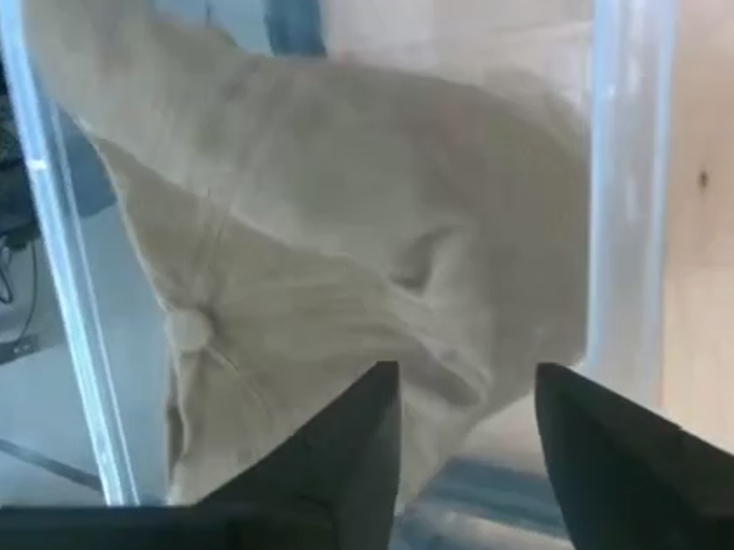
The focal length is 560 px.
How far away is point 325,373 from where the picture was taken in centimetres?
21.4

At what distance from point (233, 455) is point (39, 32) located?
0.487 feet

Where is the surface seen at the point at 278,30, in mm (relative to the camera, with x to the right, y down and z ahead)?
(-47, -131, 305)

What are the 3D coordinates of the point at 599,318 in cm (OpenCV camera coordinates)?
(6.2, 1.2, 14.6)

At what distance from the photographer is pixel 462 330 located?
0.208 m

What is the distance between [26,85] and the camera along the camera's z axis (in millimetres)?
186

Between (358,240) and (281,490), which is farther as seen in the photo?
(358,240)

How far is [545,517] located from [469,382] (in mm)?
121

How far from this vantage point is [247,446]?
205 millimetres

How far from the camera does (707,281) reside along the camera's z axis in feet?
0.720

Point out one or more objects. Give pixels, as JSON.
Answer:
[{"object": "beige hat", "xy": [318, 261]}]

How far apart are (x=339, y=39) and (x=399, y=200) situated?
0.428ft

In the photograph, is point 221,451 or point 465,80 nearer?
point 221,451

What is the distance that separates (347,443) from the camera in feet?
0.239

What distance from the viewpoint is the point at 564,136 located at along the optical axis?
23.8 centimetres

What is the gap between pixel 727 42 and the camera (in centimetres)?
19.8

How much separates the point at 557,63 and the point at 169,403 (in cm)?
20.6

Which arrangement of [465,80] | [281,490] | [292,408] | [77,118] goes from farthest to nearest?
1. [465,80]
2. [292,408]
3. [77,118]
4. [281,490]
